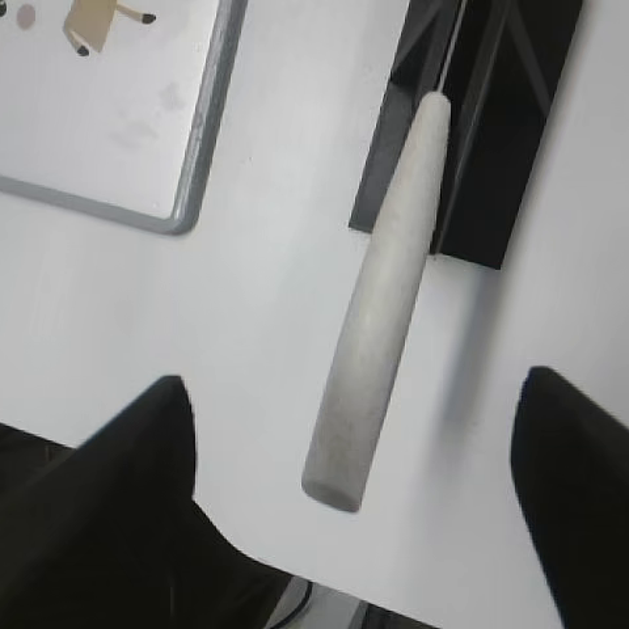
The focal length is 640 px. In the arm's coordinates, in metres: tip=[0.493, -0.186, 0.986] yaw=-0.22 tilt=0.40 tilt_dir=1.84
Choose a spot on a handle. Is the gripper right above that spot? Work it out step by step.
Handle: pixel (372, 340)
Going straight down, the gripper lands at: (395, 362)
Error right in the picture ~ -0.007 m
Error up in the picture ~ 0.007 m
Picture right, in the arm's axes = (cos(yaw), sin(yaw)) = (cos(-0.22), sin(-0.22)) = (0.976, -0.218)
Picture up, in the arm's axes = (-sin(yaw), cos(yaw)) = (0.218, 0.976)
Move = error right * picture right + error up * picture up = -0.007 * (0.976, -0.218) + 0.007 * (0.218, 0.976) = (-0.005, 0.008) m
Goal = tip + move = (0.493, -0.186) + (-0.005, 0.008) = (0.488, -0.178) m
Distance to move = sqrt((-0.005)**2 + 0.008**2) = 0.009 m
Lined up (within 0.02 m)? 0.009 < 0.02, so yes
